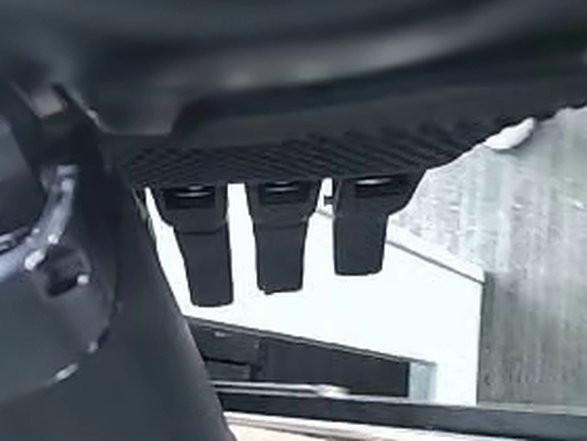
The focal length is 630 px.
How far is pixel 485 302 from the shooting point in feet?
2.550

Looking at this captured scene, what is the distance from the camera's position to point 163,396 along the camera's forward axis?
0.062 m

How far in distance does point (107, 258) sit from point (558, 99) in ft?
0.141

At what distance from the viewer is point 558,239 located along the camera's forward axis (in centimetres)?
74.7

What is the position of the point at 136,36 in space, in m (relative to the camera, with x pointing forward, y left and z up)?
(0.050, 0.012, 0.014)

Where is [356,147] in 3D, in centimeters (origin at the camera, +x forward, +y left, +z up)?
(7.4, -0.7, 0.8)

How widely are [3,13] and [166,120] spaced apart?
1.6 centimetres

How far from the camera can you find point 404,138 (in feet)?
0.232

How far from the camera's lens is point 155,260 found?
6.6 centimetres

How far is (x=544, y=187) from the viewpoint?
2.539ft

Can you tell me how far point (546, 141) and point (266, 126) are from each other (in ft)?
2.562

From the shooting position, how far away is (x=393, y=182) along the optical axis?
4.76 inches

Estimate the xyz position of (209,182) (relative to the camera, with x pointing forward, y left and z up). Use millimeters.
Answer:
(78, 10, 4)

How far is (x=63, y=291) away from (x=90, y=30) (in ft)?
0.070

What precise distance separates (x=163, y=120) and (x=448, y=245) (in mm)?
797

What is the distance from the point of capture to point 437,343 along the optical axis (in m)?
0.676

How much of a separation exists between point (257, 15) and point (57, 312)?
0.029 m

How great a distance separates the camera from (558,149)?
0.776 metres
